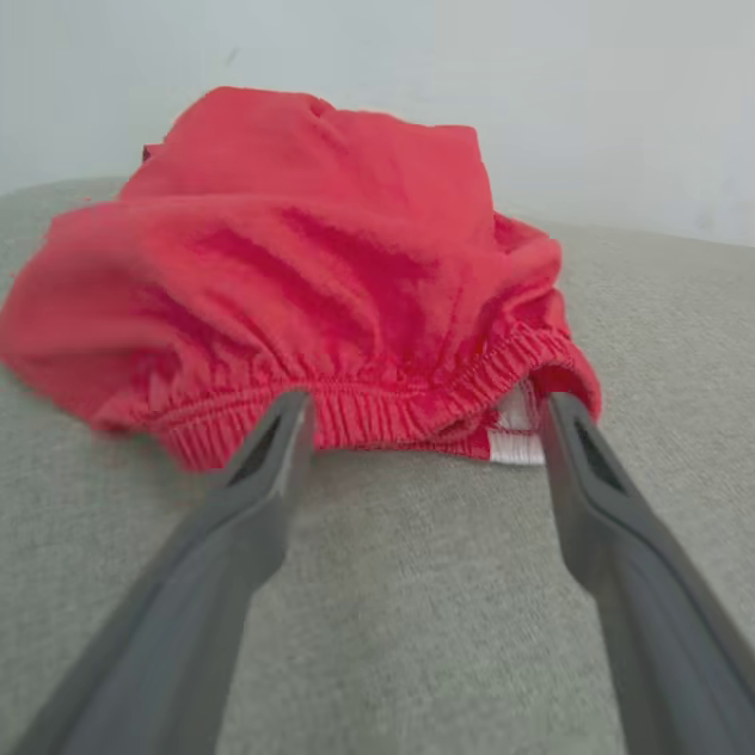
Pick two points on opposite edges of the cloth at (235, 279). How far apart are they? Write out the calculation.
True size ≈ 15.6 cm
Edges: (14, 284), (558, 272)
Size in the image = √((558 − 14)² + (284 − 272)²) = 544 px
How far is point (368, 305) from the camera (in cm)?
15.1
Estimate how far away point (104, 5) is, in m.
0.42
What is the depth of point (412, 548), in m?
0.16
